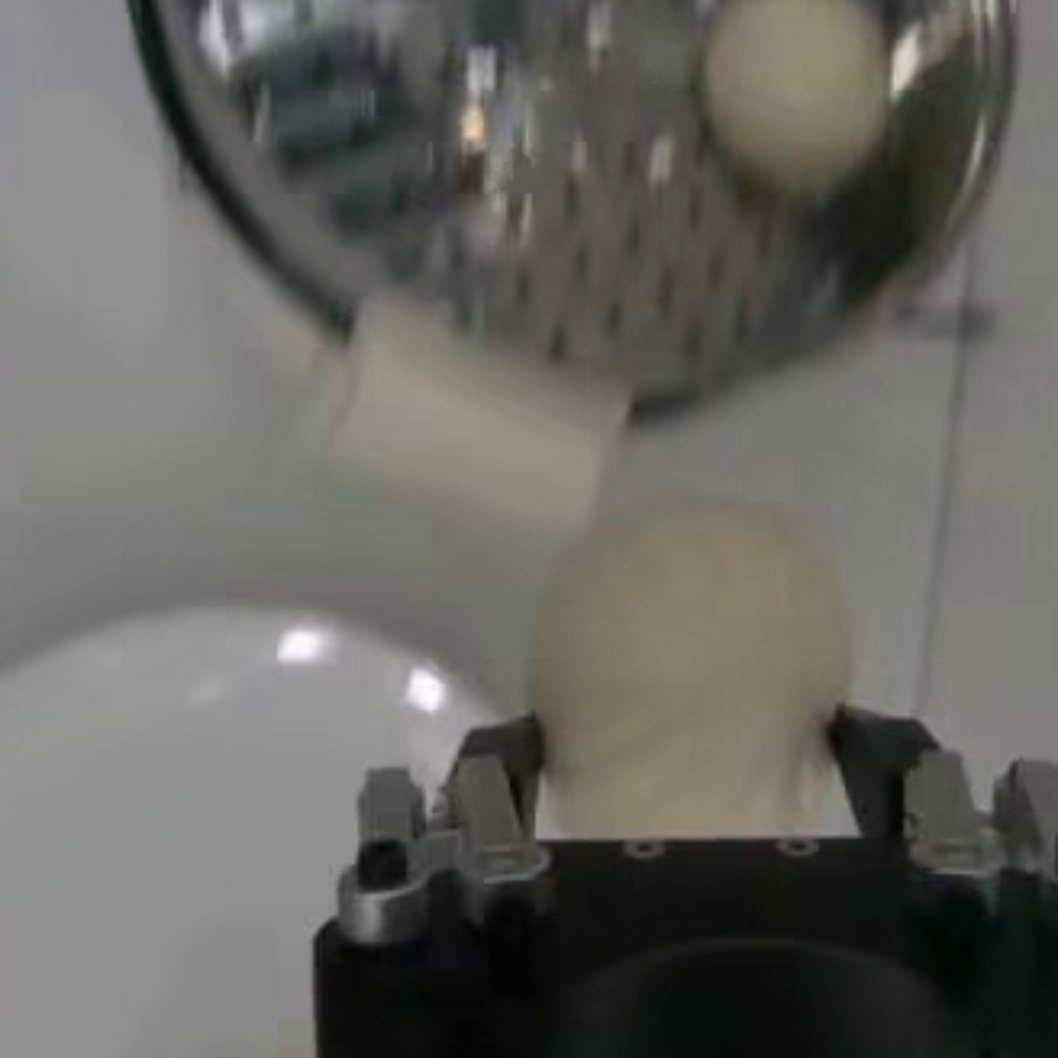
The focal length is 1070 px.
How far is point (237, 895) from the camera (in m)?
0.451
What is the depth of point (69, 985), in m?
0.424
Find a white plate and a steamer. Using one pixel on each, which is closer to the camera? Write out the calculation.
White plate: pixel (91, 791), depth ≈ 43.1 cm
Steamer: pixel (443, 175), depth ≈ 36.9 cm
Comparison: 36.9 < 43.1
Closer to the camera: steamer
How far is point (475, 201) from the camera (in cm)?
37.3
